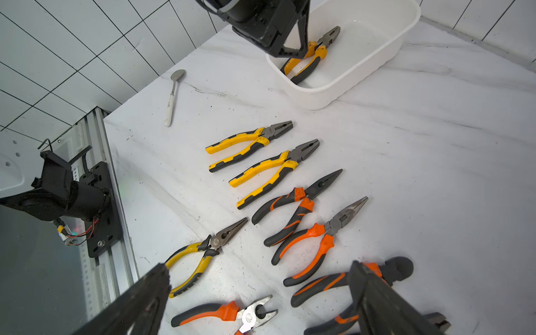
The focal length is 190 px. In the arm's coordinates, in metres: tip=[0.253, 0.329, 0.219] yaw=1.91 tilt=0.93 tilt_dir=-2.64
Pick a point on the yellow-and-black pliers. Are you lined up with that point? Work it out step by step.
Yellow-and-black pliers: at (261, 135)
Going straight down, the gripper lands at: (291, 268)
Offset right in the image ≈ -0.042 m
Offset up in the image ≈ 0.211 m
Image right, in the arm's axes = (cos(yaw), sin(yaw)) = (cos(1.91), sin(1.91)) = (-0.333, 0.943)
Image up, in the arm's axes = (-sin(yaw), cos(yaw)) = (-0.943, -0.333)
Move = offset right × image right + offset up × image up = -0.042 × (-0.333, 0.943) + 0.211 × (-0.943, -0.333) = (-0.185, -0.110) m
New position = tip + move = (0.253, 0.329) + (-0.185, -0.110) = (0.068, 0.219) m
Distance to move = √((-0.185)² + (-0.110)²) = 0.215 m
Lined up (within 0.02 m)? 0.215 ≥ 0.02, so no
